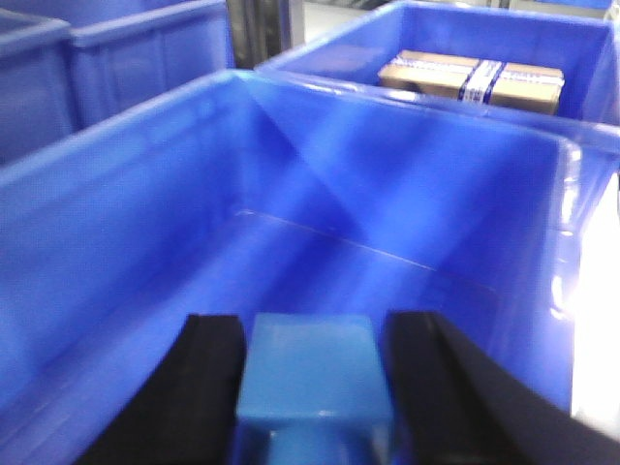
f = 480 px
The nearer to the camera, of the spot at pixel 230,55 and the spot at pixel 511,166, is the spot at pixel 511,166.
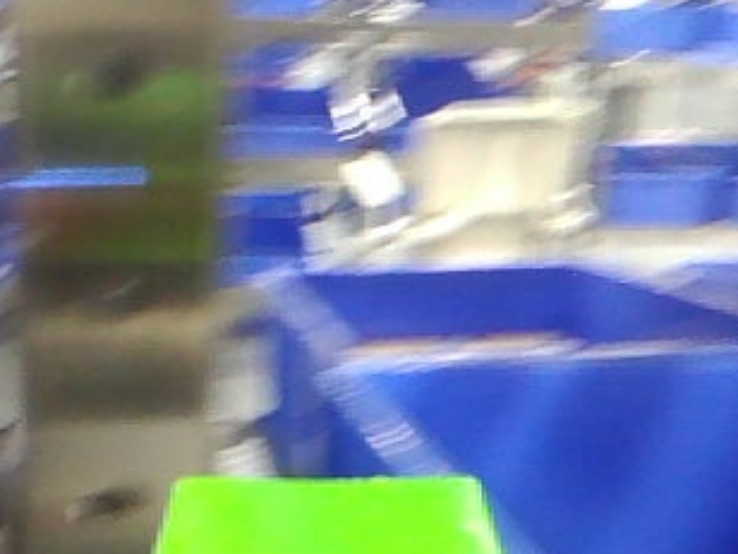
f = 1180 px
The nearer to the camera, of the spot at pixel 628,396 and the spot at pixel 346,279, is the spot at pixel 628,396.
